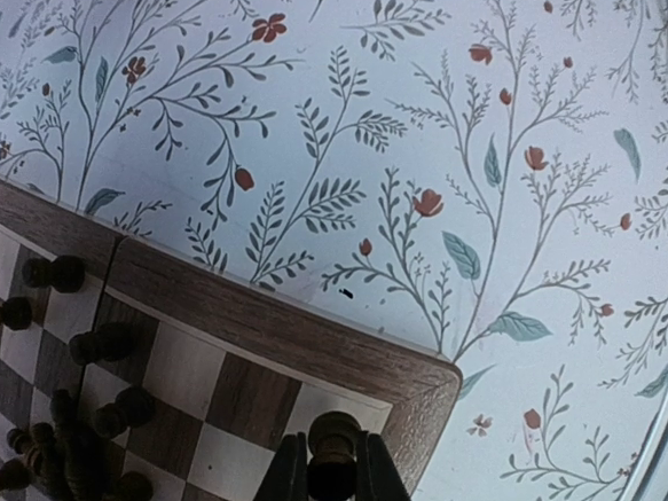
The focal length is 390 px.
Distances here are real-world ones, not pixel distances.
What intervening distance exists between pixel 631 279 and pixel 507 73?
0.12 metres

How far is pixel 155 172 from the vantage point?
16.9 cm

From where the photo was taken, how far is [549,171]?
0.16 metres

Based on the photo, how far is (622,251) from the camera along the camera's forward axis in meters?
0.15

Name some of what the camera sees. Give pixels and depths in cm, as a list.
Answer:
- board (264,316): 13.5 cm

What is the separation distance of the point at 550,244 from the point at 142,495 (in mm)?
206

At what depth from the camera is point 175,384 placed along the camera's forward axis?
136mm

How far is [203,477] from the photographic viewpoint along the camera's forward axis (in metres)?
0.13

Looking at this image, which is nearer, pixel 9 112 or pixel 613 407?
pixel 613 407

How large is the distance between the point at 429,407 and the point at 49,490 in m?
0.17

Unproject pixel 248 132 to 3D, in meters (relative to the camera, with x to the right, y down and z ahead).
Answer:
(-0.039, -0.053, 0.167)

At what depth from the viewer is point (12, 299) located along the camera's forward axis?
0.14 meters

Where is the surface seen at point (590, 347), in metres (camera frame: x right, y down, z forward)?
(0.119, 0.045, 0.150)

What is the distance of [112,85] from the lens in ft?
0.57

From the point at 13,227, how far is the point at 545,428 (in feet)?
0.89

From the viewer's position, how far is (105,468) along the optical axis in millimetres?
135

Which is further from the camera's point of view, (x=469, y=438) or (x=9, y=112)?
(x=9, y=112)
